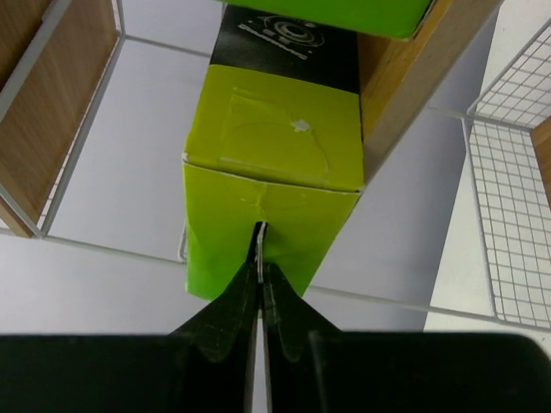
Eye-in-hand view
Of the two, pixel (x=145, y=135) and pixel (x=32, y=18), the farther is pixel (x=145, y=135).
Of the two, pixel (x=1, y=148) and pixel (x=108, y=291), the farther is pixel (x=108, y=291).
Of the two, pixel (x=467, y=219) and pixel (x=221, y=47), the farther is pixel (x=467, y=219).
